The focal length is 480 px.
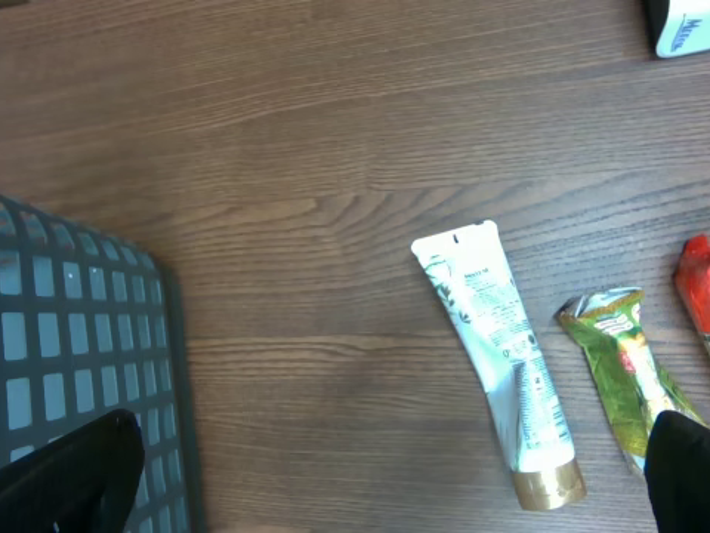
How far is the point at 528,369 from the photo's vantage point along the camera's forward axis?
1.069 ft

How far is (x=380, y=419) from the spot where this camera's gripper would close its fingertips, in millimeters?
320

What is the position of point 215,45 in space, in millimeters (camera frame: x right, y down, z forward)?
(-138, -220, 487)

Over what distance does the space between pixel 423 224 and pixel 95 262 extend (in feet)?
0.820

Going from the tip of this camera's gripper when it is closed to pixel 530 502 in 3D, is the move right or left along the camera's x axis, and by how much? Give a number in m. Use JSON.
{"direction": "right", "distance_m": 0.116}

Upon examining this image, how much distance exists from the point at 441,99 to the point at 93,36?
0.387m

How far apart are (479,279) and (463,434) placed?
0.128 m

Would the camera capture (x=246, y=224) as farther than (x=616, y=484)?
Yes

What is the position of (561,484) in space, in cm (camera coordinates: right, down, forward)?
(14.0, 14.7, 31.4)

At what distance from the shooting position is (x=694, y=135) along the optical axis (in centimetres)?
35.6

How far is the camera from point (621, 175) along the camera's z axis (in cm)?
36.8

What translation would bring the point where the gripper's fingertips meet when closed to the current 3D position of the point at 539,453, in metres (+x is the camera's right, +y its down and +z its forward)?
(0.120, 0.093, 0.221)

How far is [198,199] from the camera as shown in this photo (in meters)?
0.472

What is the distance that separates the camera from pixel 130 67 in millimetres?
512

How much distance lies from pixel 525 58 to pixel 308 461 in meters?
0.391

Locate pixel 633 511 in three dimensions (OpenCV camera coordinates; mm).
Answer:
(207, 182, 341)

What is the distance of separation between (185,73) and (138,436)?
47.3 cm

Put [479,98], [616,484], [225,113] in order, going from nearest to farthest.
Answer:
[616,484]
[479,98]
[225,113]

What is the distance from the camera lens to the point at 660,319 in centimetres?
34.9

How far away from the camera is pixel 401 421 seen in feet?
1.298

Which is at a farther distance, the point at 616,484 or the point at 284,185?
the point at 284,185

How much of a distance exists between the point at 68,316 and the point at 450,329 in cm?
27.1

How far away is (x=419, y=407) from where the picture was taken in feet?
1.288

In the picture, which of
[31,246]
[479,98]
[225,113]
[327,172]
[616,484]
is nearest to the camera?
[31,246]

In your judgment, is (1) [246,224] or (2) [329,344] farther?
(1) [246,224]

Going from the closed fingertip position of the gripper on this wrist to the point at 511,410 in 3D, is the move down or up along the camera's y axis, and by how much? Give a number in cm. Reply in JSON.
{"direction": "down", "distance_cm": 6.9}

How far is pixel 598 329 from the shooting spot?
0.320 metres
